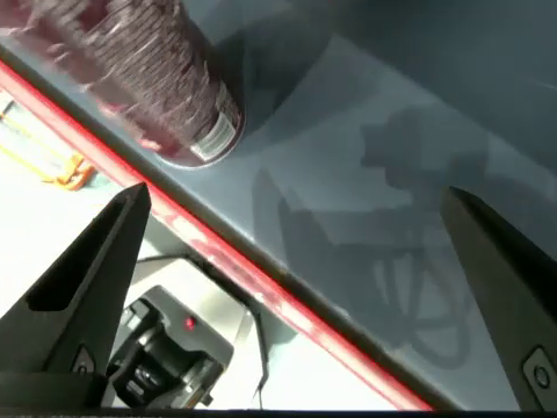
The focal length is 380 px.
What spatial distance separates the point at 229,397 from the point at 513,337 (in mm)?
1034

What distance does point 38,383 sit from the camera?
6.1 centimetres

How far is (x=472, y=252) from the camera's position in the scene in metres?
0.107

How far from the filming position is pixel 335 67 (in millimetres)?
247

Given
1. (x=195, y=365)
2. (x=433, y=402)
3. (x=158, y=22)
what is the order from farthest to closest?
(x=195, y=365) → (x=433, y=402) → (x=158, y=22)

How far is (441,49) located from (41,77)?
10.76 inches

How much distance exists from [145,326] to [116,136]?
83.6 centimetres

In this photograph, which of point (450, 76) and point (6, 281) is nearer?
point (450, 76)

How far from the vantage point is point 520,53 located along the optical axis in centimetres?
23.8

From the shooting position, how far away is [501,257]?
0.302 feet

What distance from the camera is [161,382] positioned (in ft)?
3.098

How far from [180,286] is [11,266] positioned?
654 millimetres

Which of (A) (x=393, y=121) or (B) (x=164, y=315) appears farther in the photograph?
(B) (x=164, y=315)

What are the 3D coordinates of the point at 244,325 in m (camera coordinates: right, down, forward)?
(-0.089, 0.302, 0.980)

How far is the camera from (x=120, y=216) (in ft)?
0.335

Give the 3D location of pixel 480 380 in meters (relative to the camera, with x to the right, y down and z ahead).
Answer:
(0.110, 0.093, 0.207)

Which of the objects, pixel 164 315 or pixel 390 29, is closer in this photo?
pixel 390 29

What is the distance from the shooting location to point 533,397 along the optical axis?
8.4 cm

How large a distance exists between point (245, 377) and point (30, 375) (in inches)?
40.24

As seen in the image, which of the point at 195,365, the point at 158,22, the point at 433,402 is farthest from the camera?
the point at 195,365

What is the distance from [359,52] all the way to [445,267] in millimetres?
145

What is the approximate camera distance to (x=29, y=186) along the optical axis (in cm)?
122.2

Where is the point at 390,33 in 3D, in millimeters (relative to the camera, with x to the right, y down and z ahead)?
(73, -115, 248)
